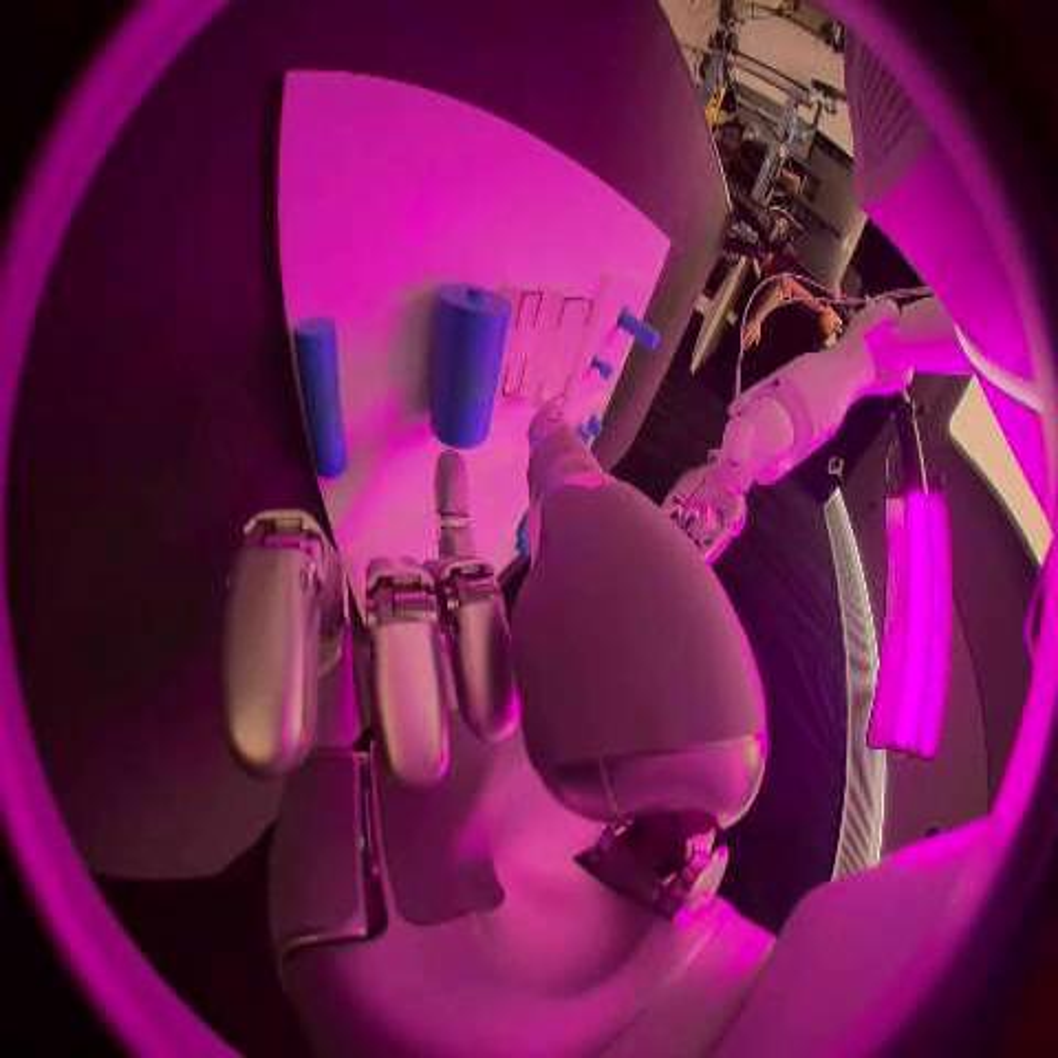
When the thin blue bar is dragged toward the photo's centre, which side of it leads, right or left?
=> right
Which side edge, left or right, would the thin blue bar leave the frame through if it took the shortest horizontal path out?
=> left
